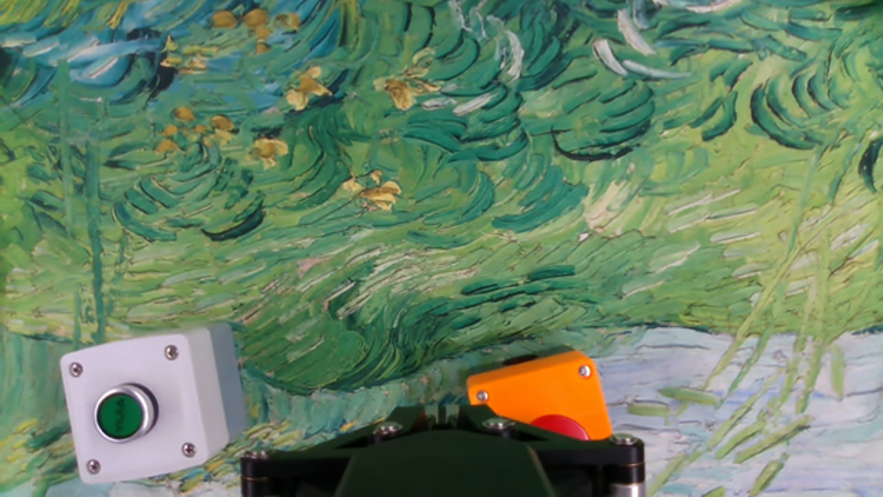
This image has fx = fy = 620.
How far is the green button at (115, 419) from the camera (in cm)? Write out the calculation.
Real size ≈ 2.4 cm
Endpoints: (103, 432), (136, 399)
Size in the image = √((136 − 103)² + (432 − 399)²) = 47 px
Depth = focal length × real size ÷ size in the image = 620 × 2.4 ÷ 47 = 31.7 cm
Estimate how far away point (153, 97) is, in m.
0.409
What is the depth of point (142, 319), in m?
0.408
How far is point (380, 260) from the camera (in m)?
0.410
